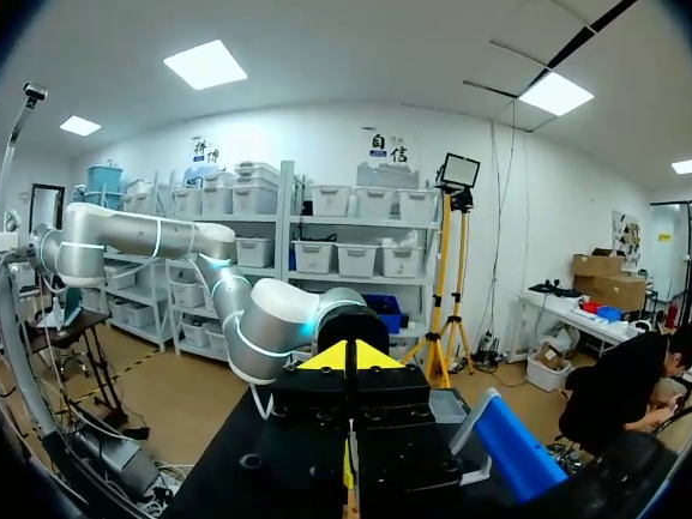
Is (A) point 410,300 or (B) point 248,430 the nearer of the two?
(B) point 248,430

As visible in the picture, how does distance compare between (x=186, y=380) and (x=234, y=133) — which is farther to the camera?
(x=234, y=133)

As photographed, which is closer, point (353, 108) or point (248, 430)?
point (248, 430)

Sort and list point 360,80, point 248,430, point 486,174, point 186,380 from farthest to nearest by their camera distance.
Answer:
point 486,174 > point 360,80 > point 186,380 > point 248,430

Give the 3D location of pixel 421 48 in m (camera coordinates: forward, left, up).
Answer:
(1.285, -0.533, 1.515)

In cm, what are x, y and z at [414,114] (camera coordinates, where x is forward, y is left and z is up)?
(222.0, -69.4, 148.5)

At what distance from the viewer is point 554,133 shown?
196.4 centimetres

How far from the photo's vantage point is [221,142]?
7.688 ft

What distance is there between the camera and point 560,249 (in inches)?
88.23

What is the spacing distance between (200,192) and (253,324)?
2.047m

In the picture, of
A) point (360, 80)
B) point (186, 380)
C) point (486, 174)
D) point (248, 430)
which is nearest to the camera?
point (248, 430)

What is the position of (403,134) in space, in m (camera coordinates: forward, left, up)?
(2.246, -0.566, 1.234)

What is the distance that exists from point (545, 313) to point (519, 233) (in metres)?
1.037

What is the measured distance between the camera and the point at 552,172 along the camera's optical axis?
2.174 meters

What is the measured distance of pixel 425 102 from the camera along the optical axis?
2.101m

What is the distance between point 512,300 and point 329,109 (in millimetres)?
2827

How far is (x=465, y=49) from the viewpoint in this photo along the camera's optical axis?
1.179 m

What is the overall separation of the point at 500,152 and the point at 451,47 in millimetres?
1419

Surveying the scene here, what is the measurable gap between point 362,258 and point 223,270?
1252 millimetres

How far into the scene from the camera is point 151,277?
6.263 ft

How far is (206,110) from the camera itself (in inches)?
87.99

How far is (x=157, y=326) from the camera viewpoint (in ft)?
6.500

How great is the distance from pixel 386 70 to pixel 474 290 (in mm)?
2228
